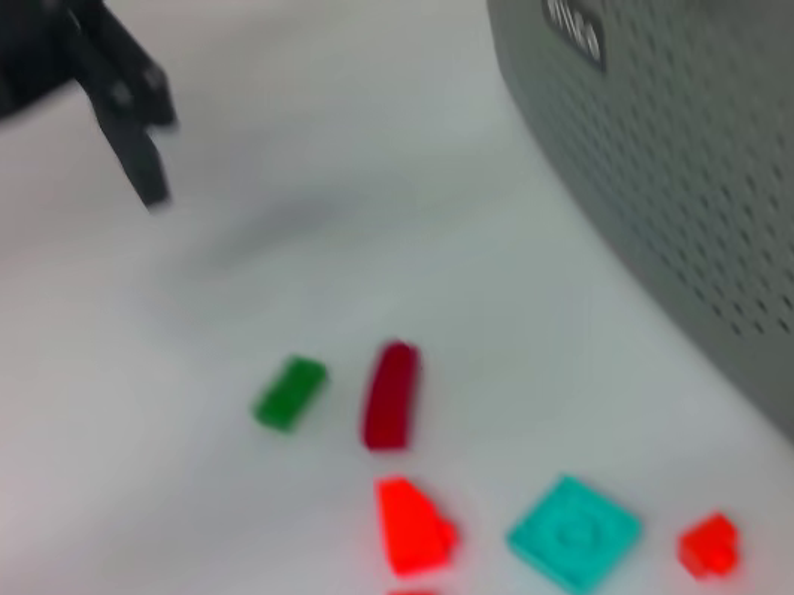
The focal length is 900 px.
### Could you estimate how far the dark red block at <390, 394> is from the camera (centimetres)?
Somewhere near 34.4 cm.

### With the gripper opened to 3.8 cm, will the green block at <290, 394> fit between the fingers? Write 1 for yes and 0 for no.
1

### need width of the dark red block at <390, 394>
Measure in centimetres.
roughly 1.8 cm

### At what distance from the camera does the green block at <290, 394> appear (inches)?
It's 14.2 in away.

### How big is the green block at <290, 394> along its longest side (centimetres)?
I make the green block at <290, 394> about 3.3 cm.

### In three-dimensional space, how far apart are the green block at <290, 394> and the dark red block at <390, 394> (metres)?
About 0.043 m apart.

